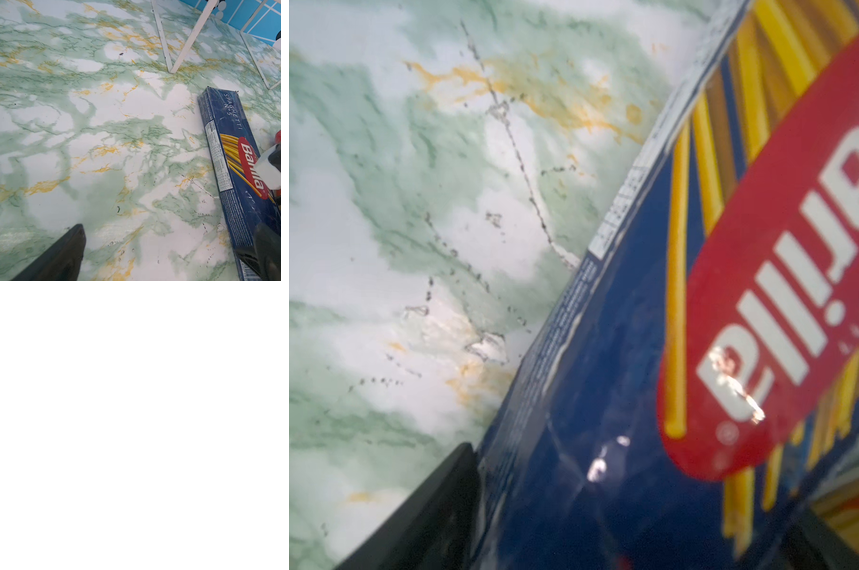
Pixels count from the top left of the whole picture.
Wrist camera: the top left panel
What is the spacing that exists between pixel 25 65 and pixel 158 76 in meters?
0.183

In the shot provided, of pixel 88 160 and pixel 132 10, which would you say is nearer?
pixel 88 160

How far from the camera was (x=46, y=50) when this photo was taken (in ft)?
0.839

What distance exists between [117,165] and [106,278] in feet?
0.338

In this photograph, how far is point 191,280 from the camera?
188 millimetres

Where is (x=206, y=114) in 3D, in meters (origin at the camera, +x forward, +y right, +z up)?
(0.266, 0.108, 0.040)

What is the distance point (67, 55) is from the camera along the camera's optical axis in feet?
0.862

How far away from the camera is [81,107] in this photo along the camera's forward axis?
237 millimetres

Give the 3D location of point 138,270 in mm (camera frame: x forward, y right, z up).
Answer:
(181, 0, -122)

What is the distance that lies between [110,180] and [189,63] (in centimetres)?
26.2

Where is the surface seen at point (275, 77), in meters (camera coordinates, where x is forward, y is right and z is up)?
(0.425, 0.381, 0.167)

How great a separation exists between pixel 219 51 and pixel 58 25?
0.332 meters

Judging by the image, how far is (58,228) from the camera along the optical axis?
0.181 metres

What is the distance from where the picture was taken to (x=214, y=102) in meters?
0.263

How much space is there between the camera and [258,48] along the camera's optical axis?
463 mm

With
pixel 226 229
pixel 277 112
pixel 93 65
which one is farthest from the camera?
pixel 277 112

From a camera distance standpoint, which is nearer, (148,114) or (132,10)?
(148,114)

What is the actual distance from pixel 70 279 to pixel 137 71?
261 millimetres

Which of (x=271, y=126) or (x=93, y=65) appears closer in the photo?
(x=93, y=65)

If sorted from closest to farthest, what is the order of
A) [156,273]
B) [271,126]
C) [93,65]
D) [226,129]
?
[156,273], [226,129], [93,65], [271,126]

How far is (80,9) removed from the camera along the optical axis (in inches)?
12.10

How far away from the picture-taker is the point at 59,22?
283 mm

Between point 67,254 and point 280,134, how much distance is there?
0.356 metres
